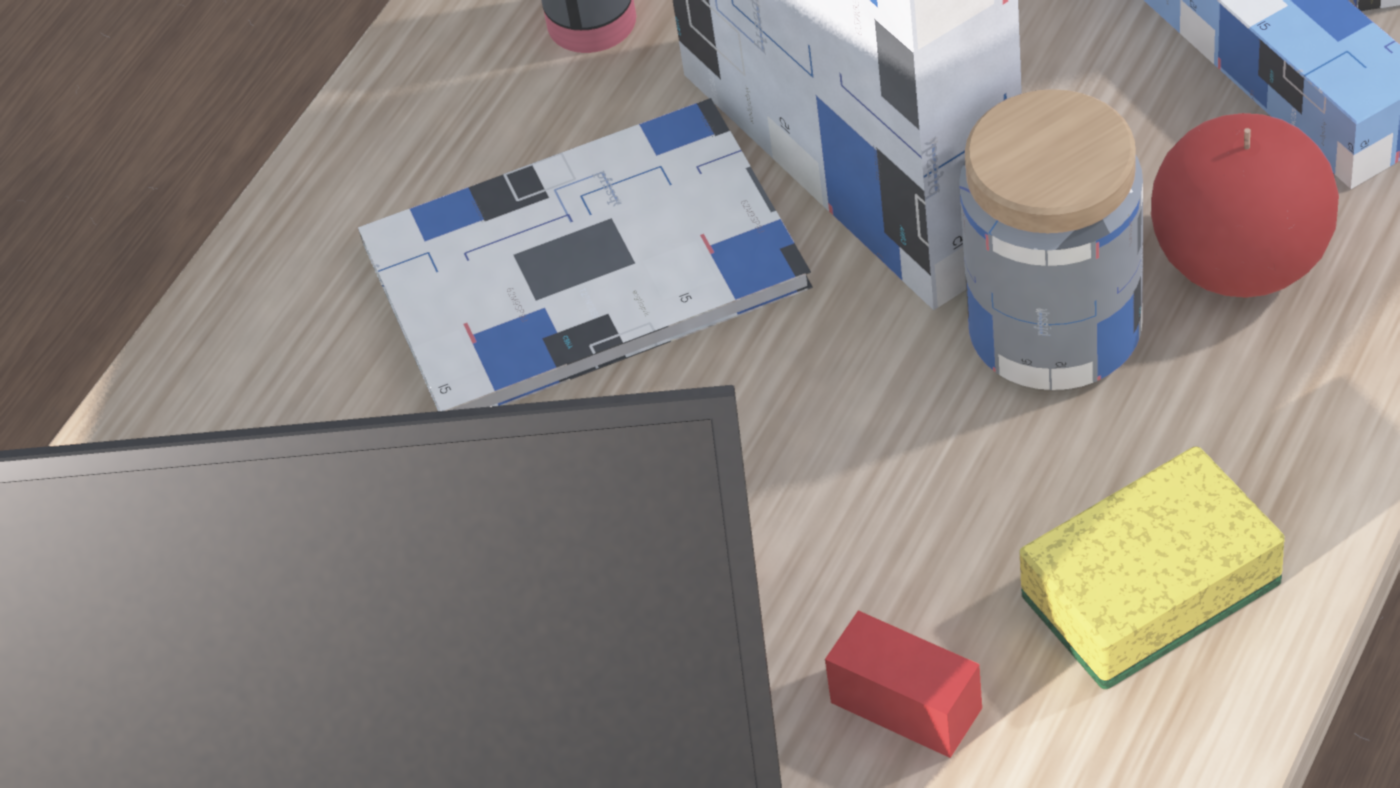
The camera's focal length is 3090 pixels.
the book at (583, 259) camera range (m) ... 1.4
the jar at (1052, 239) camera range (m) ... 1.2
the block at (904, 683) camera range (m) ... 1.2
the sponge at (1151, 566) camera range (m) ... 1.2
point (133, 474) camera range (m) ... 1.1
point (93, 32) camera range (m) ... 2.5
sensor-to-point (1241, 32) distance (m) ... 1.4
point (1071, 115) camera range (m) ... 1.2
